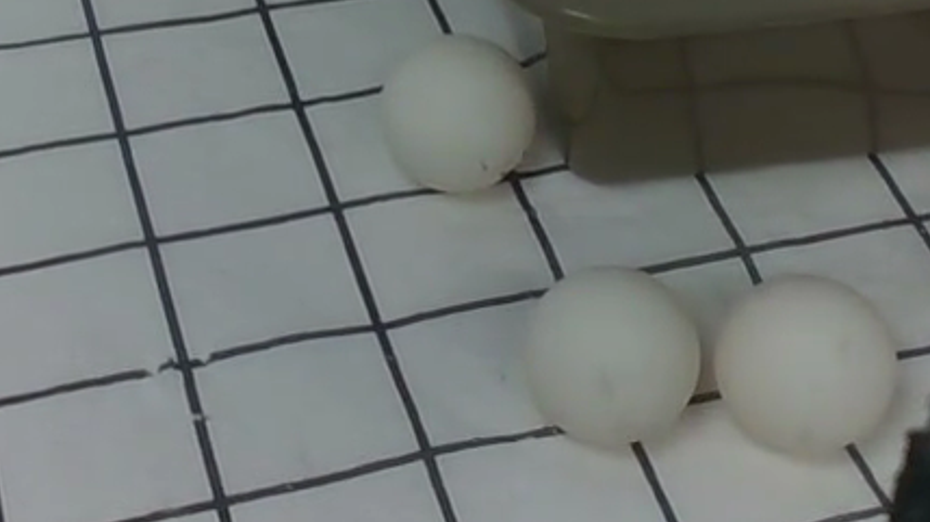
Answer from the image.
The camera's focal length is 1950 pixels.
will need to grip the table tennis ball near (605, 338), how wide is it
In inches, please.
approximately 1.5 in
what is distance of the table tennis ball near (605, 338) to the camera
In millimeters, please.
approximately 435 mm
